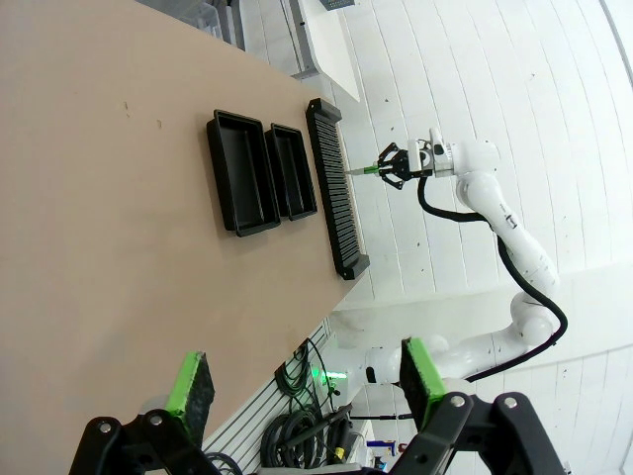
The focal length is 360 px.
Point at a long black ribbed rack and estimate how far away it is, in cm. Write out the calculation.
Pixel: (350, 262)
Edges: (320, 99), (354, 278)
Apparent size = √((354 − 320)² + (278 − 99)²) = 182 px
Physical size ≈ 47.1 cm
Depth = focal length × physical size / apparent size = 360 × 47.1 / 182 = 93.2 cm
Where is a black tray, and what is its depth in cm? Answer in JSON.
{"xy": [235, 136], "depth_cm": 56.9}
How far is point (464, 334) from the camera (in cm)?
193.9
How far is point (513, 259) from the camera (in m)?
0.777
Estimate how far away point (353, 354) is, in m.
1.058
